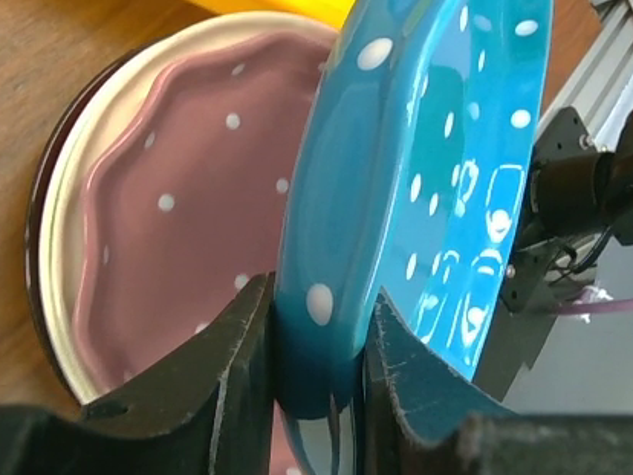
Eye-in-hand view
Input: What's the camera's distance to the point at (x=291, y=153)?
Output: 0.258 m.
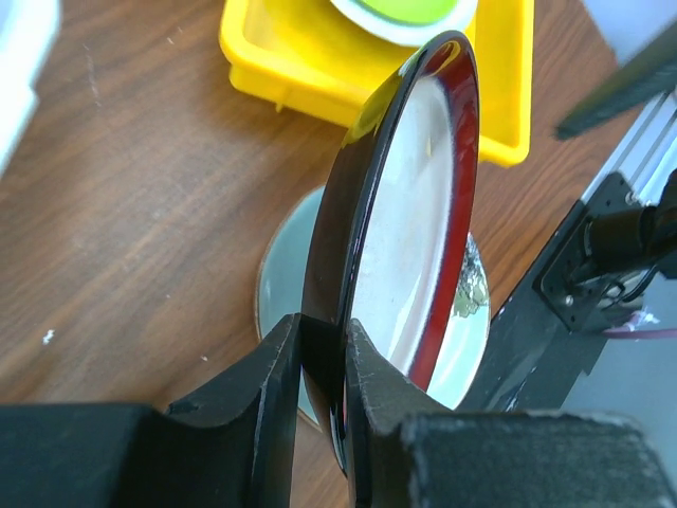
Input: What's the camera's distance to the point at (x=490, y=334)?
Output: 0.368 m.
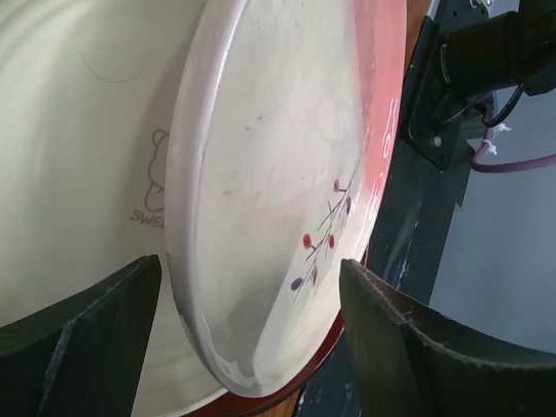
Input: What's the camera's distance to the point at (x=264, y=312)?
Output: 0.144 m.
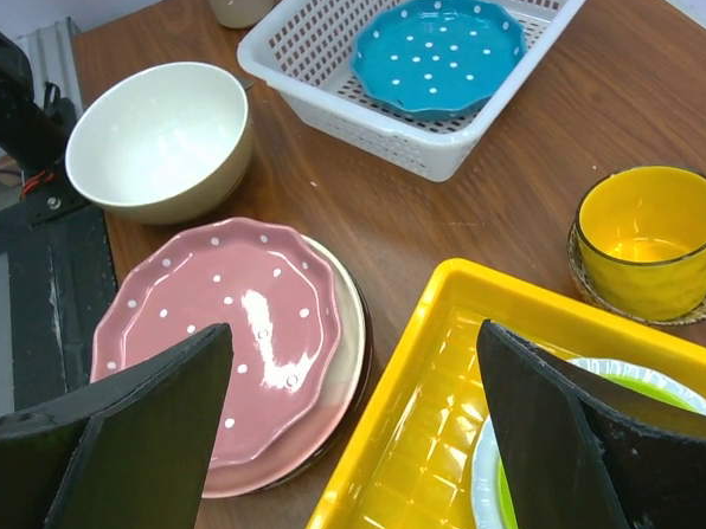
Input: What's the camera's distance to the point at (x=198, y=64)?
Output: 0.479 m.
